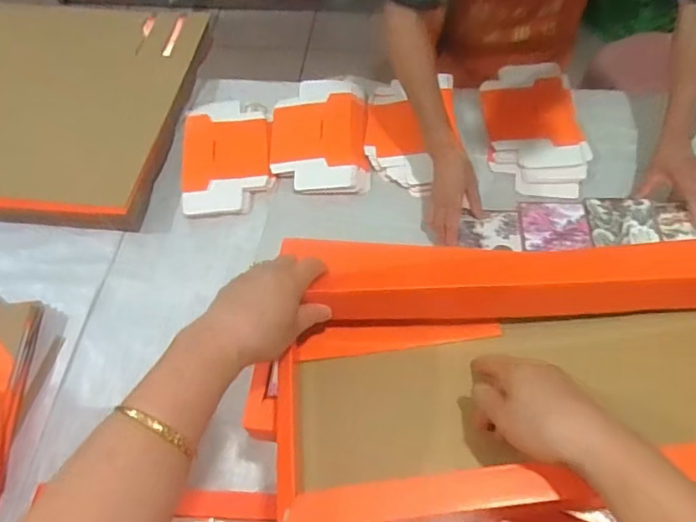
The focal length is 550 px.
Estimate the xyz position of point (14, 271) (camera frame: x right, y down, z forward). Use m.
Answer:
(-0.533, 0.017, 0.878)

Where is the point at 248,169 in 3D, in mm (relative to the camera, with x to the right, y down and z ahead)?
(-165, -153, 914)

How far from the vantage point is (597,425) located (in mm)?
350

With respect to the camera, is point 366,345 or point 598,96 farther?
point 598,96

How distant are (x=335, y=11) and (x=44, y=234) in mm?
1608

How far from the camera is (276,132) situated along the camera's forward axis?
0.94 metres

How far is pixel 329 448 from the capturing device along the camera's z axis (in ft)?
1.59

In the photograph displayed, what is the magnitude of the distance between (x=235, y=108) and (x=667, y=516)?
0.87m

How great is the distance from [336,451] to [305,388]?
6.4cm

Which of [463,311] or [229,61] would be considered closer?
[463,311]

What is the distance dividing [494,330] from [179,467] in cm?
31.6

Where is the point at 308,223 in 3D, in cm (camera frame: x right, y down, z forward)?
(-6.4, -6.0, 88.7)

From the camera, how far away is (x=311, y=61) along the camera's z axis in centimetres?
215.2

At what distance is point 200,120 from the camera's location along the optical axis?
94.9 centimetres

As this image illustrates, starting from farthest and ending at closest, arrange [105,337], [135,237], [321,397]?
[135,237], [105,337], [321,397]

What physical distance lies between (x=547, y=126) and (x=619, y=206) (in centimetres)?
20.9

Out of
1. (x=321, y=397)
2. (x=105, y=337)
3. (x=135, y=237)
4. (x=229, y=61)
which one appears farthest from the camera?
(x=229, y=61)

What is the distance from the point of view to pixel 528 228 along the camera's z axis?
2.559 feet

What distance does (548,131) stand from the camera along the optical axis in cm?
92.4

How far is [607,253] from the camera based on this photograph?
1.800ft

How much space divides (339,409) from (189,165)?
57.0 centimetres

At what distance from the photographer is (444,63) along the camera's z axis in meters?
1.07

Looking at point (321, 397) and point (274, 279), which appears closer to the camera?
point (274, 279)
